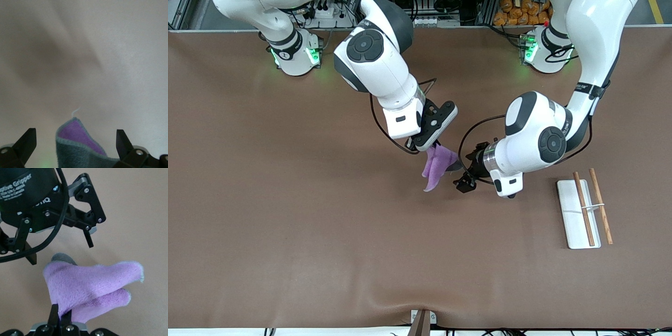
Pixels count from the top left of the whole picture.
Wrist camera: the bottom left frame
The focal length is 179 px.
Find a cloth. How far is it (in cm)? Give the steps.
Location: (93, 283)
Endpoints: (88, 320), (94, 265)
Span in the image = √((94 - 88)² + (320 - 265)²) = 55 px
Actual span ≈ 5.4 cm
Distance from the camera = focal length · actual span / span in the image = 179 · 5.4 / 55 = 17.6 cm
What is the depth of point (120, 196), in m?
0.487
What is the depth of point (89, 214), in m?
0.223
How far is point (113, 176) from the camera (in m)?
0.505
